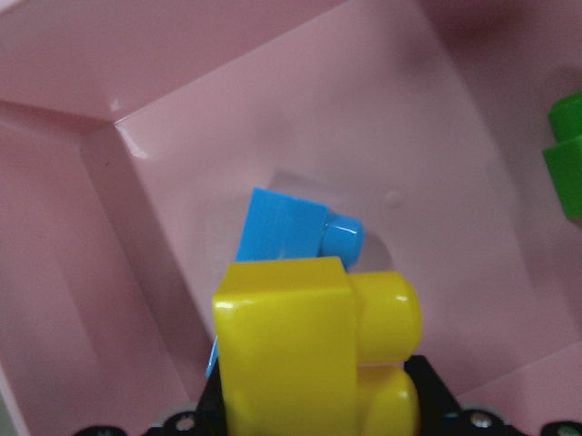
Input: What distance separates the surface at <536, 245> from the camera?
Output: about 22.6 cm
Input: If I'm looking through this camera, how far away is the surface at <301, 101>?
Output: about 23.8 cm
Input: For my depth test, please say which of the surface at <311, 282> and the surface at <314, 54> is the farther object.
Output: the surface at <314, 54>
Input: which one is more distant the surface at <277, 346> or the surface at <386, 241>
Output: the surface at <386, 241>
Input: i need the depth for the surface at <257, 41>
Output: about 23.5 cm
